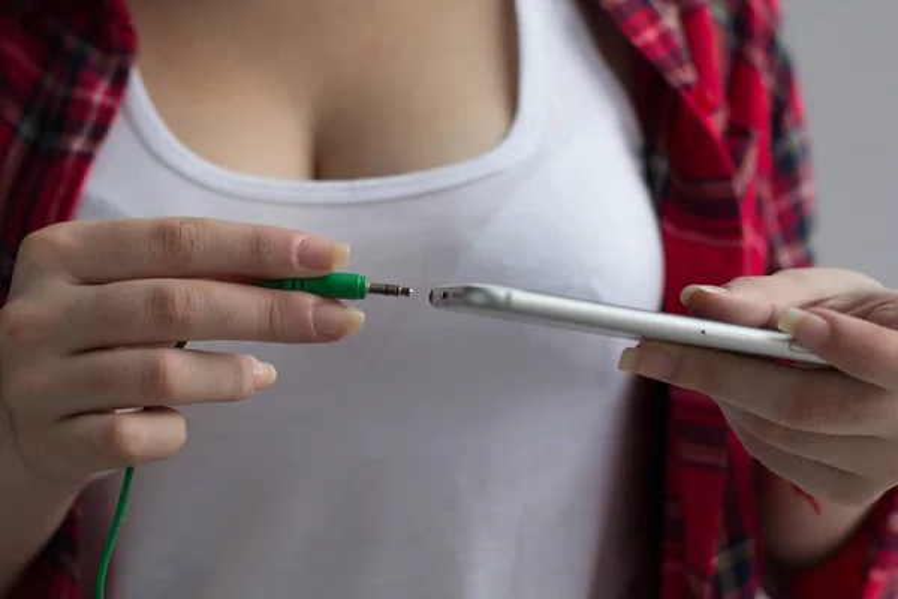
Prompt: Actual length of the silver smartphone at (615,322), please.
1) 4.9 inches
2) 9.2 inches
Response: 1

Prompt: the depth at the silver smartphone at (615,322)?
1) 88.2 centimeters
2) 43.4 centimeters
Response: 2

